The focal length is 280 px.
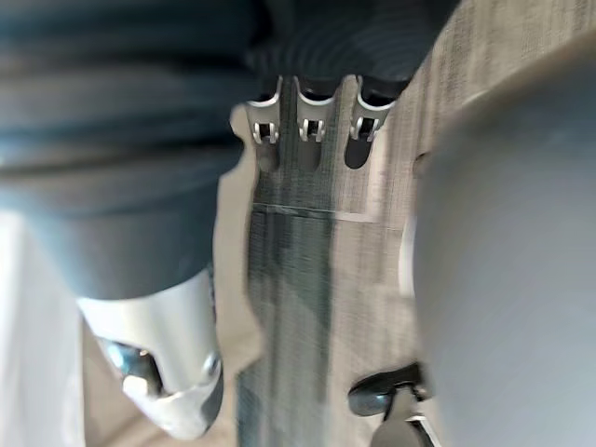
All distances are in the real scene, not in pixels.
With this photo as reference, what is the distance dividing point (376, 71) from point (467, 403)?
124 millimetres

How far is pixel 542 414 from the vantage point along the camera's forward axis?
0.287 ft

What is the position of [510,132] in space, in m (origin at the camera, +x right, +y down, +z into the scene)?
(0.084, -0.039, 0.106)

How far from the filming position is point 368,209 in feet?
2.261

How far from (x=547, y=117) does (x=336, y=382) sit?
2.596ft

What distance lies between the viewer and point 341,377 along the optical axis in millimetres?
747

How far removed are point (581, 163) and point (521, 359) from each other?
0.220ft

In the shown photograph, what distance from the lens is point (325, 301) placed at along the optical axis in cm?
77.7

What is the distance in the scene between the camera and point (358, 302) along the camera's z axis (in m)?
0.710

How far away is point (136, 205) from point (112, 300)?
0.089 ft

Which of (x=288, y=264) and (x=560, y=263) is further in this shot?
(x=288, y=264)

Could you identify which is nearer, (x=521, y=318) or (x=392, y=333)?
(x=521, y=318)

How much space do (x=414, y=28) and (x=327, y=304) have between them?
0.757 metres

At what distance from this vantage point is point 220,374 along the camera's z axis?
85mm

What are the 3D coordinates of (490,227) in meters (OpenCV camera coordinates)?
(0.074, -0.003, 0.104)

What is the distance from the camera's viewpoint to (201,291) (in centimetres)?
7.4

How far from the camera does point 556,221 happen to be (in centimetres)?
9.1

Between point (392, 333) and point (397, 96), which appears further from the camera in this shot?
point (392, 333)

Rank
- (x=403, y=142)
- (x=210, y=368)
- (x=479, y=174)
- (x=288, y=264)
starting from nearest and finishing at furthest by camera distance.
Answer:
1. (x=210, y=368)
2. (x=479, y=174)
3. (x=403, y=142)
4. (x=288, y=264)

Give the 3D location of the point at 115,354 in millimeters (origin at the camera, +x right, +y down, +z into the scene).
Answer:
(-44, 30, 71)

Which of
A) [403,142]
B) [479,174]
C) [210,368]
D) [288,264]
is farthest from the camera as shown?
[288,264]

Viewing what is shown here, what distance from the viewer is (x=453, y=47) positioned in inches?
22.71

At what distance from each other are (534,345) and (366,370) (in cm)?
68.8
